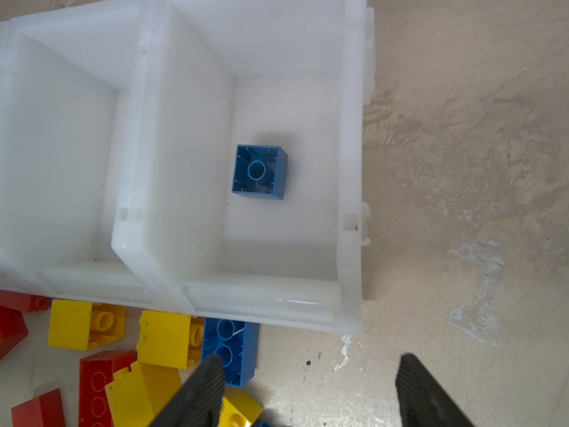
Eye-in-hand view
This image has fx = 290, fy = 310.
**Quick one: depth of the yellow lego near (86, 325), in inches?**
It's 8.5 in away.

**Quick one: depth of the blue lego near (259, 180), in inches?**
It's 7.9 in away.

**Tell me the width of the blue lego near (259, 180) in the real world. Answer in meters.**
I'd put it at 0.036 m.

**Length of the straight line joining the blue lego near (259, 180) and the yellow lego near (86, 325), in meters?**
~0.164 m

